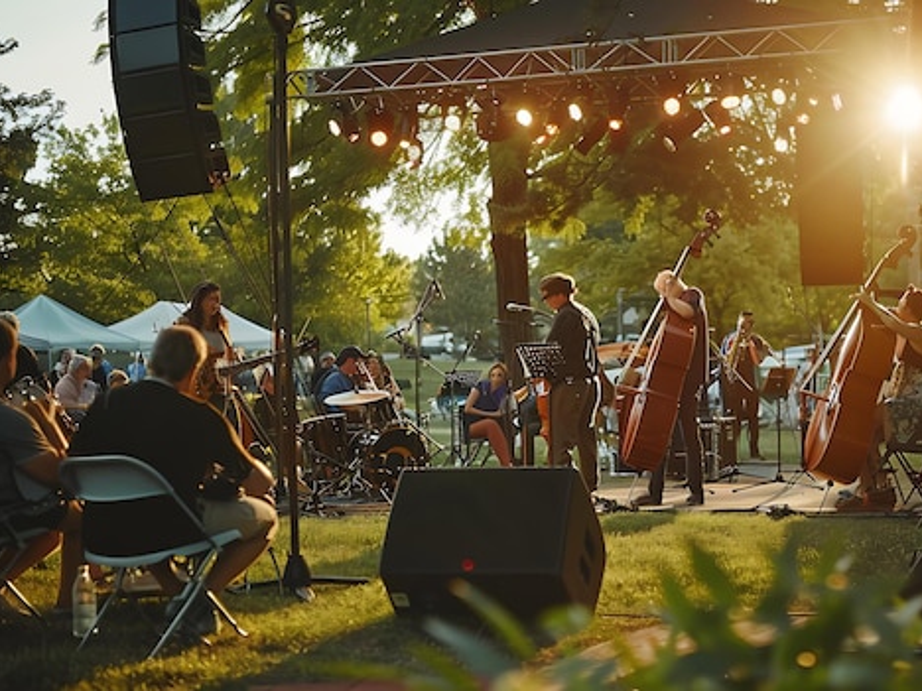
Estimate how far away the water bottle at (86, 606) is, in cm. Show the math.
Opposite edges: (84, 564), (84, 637)
True span ≈ 33.3 cm
Span in the image = 637 - 564 = 73 px
Focal length ≈ 1670 px
Distance from the camera = focal length × true span / span in the image = 1670 × 33.3 / 73 = 761.8 cm
